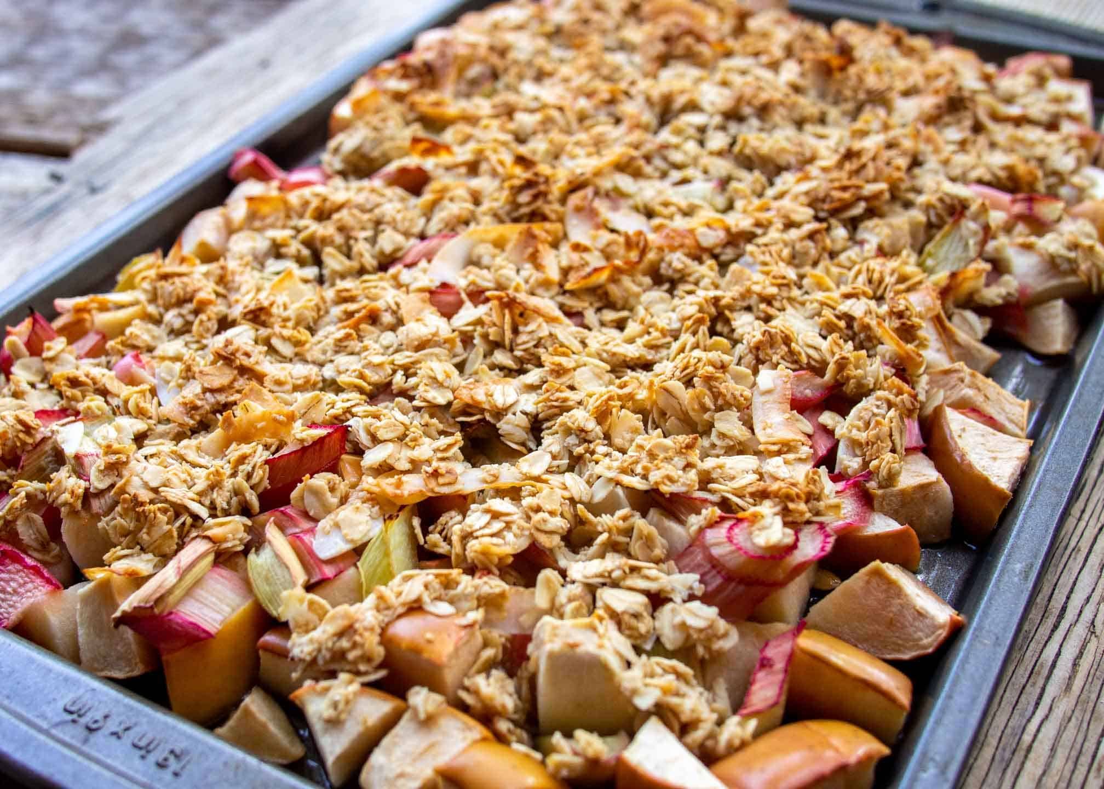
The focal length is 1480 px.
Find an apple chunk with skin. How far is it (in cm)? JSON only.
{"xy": [885, 613], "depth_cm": 35.1}
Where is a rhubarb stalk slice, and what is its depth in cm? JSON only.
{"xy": [748, 564], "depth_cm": 34.4}
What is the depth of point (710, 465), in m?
0.369
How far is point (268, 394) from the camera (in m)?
0.394
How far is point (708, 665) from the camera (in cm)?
33.9
